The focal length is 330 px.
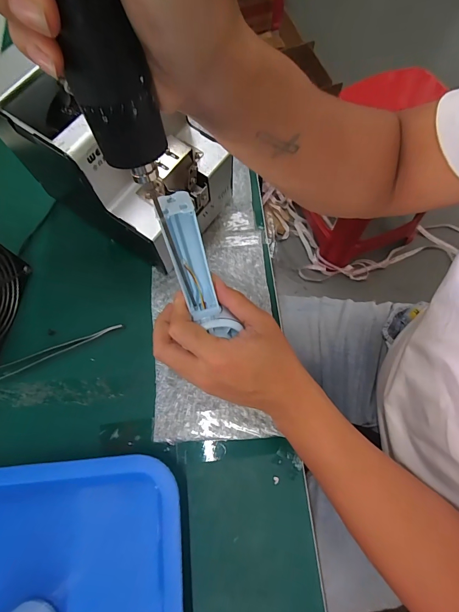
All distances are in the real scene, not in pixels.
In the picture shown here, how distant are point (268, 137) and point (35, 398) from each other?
31.8 centimetres

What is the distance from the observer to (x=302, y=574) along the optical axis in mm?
277

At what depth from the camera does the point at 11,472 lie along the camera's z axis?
0.277m

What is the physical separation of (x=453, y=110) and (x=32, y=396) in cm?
43.7

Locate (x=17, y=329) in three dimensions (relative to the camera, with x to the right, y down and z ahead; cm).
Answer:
(-22.8, 2.5, 35.3)

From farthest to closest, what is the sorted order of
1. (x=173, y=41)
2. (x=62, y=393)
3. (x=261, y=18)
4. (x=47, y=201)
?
(x=261, y=18)
(x=47, y=201)
(x=62, y=393)
(x=173, y=41)

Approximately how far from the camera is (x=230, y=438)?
0.310 m

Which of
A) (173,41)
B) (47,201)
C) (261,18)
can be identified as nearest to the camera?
(173,41)

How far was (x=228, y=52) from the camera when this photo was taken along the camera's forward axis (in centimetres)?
13.8

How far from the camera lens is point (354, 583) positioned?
16.75 inches

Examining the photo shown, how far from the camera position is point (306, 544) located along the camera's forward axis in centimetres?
28.5

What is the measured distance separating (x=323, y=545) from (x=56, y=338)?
0.429 meters

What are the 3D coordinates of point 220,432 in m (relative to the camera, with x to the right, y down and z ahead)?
(-0.008, 0.120, 0.312)

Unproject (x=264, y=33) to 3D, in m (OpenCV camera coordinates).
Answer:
(0.141, -1.083, 1.293)

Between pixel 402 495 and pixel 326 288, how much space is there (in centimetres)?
92.0

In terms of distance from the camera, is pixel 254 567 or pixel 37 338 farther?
pixel 37 338

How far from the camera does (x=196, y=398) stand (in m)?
0.323

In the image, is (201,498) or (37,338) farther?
(37,338)

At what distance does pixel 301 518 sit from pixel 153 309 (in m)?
0.238

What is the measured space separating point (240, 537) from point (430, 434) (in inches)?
7.85

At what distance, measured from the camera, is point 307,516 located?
29.1 cm

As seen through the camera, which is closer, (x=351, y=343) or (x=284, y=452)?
(x=284, y=452)

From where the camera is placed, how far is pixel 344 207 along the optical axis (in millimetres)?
288
